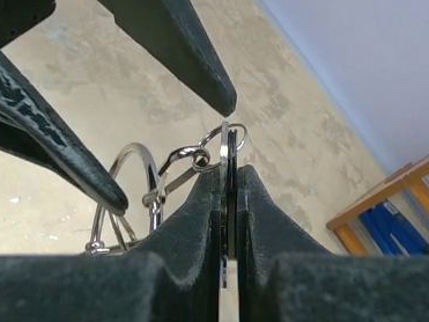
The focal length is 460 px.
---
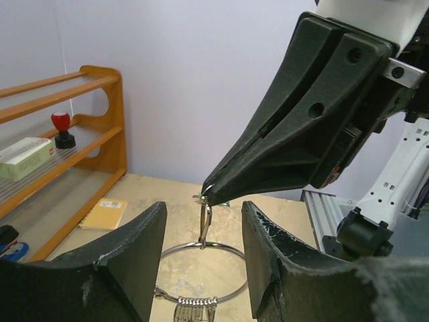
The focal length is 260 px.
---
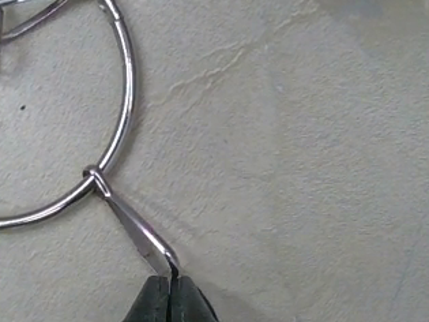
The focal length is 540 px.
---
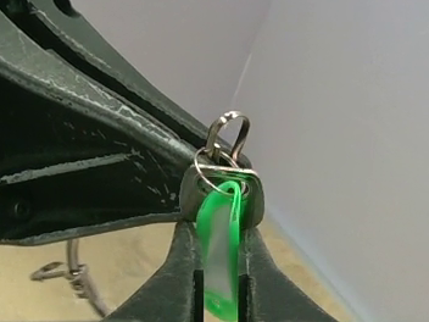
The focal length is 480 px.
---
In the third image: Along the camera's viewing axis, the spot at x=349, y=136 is 158 millimetres out.
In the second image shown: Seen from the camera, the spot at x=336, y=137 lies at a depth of 165 millimetres.
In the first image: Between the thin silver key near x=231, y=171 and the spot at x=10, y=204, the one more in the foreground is the thin silver key near x=231, y=171.
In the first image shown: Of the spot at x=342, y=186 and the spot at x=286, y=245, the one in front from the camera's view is the spot at x=286, y=245.
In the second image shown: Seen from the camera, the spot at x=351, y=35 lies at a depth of 135 millimetres.
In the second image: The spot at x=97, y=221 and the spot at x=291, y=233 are 461 millimetres apart.
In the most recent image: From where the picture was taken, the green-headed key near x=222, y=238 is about 130 millimetres away.
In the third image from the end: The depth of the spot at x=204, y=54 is 666 millimetres.
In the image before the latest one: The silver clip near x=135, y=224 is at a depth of 154 millimetres.
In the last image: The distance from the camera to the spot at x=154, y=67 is 777 millimetres.
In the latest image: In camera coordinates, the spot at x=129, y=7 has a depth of 691 millimetres.
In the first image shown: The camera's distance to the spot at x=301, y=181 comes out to 620 millimetres.
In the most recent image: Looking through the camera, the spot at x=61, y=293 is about 594 millimetres away.
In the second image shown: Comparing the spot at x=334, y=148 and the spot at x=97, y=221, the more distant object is the spot at x=97, y=221.
